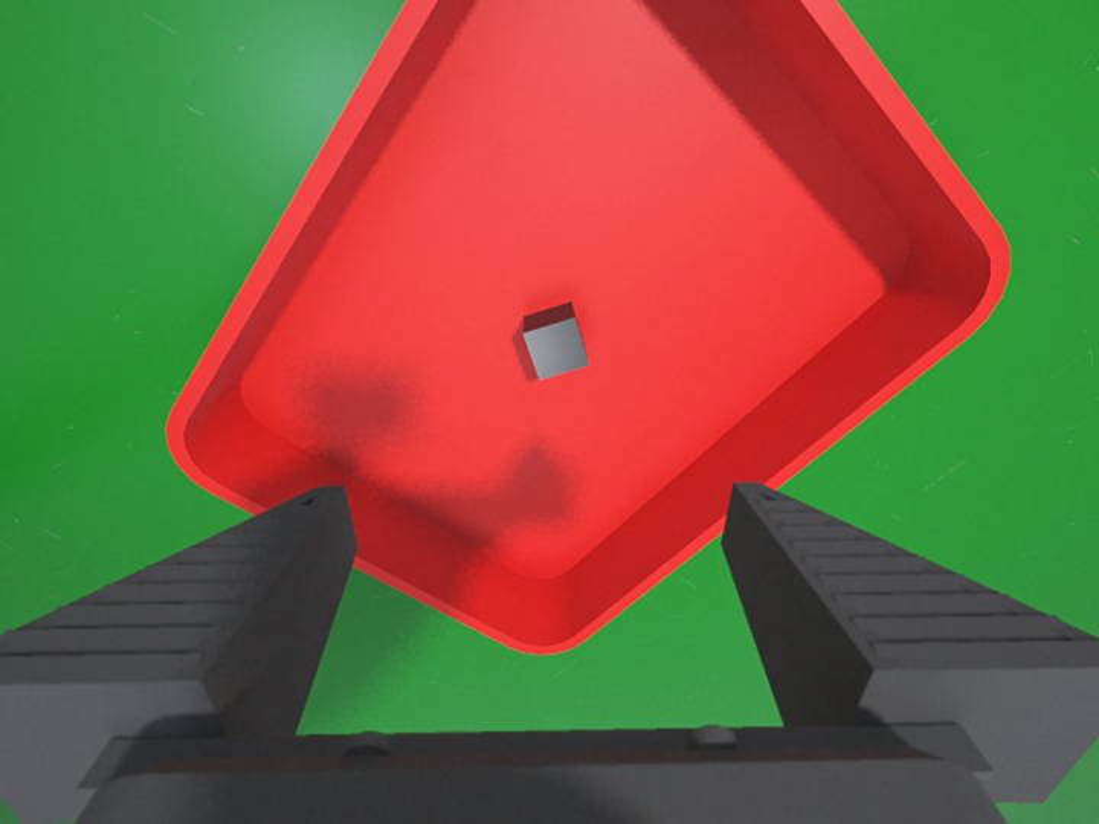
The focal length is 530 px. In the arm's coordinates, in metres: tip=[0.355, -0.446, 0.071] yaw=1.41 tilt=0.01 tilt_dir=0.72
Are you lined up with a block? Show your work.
Block: pixel (554, 341)
Spot straight below the gripper: (536, 292)
Offset right in the image ~ 0.007 m
Offset up in the image ~ -0.015 m
Image right, in the arm's axes = (cos(yaw), sin(yaw)) = (cos(1.41), sin(1.41)) = (0.160, 0.987)
Image up, in the arm's axes = (-sin(yaw), cos(yaw)) = (-0.987, 0.160)
Move = offset right * image right + offset up * image up = 0.007 * (0.160, 0.987) + (-0.015) * (-0.987, 0.160) = (0.016, 0.005) m
Target = tip + move = (0.355, -0.446) + (0.016, 0.005) = (0.371, -0.441) m
Length of the move = sqrt(0.016**2 + 0.005**2) = 0.017 m
Lined up (within 0.02 m)? 0.017 < 0.02, so yes
